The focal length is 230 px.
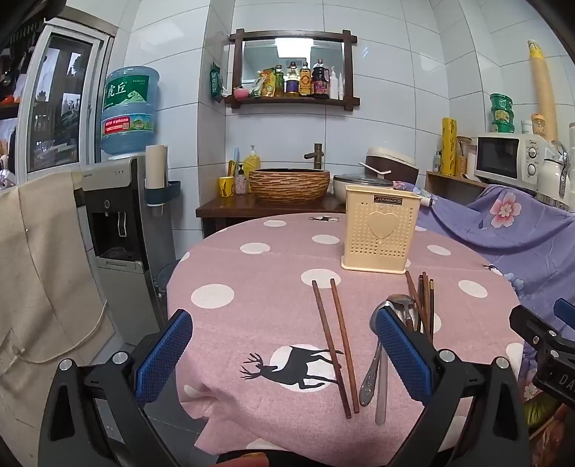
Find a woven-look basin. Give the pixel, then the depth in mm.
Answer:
(289, 185), 925 mm

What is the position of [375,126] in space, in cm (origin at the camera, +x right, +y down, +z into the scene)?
(53.8, -65.8, 121.9)

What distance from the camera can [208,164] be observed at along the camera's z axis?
1.054 metres

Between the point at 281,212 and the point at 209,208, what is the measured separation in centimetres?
31.4

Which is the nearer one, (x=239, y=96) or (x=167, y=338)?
(x=167, y=338)

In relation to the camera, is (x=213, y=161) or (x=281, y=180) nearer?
(x=281, y=180)

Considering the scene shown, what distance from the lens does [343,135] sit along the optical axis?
1.249 m

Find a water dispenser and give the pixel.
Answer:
(116, 232)

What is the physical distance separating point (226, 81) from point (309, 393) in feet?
4.926

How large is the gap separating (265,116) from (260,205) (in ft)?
2.046

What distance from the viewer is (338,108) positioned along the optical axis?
1.196 meters

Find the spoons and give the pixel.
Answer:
(397,310)

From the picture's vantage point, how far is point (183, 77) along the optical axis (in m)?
0.795

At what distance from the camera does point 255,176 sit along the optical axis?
96.9 cm

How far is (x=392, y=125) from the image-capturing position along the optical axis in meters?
1.207

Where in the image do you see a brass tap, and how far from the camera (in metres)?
[315, 154], 1.195 metres

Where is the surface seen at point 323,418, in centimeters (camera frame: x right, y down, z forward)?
(3.4, 16.6, 15.4)

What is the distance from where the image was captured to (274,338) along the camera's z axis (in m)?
0.258

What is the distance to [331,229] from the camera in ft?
2.195

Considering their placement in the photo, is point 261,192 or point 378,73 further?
point 378,73

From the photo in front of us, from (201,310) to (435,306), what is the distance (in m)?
0.369
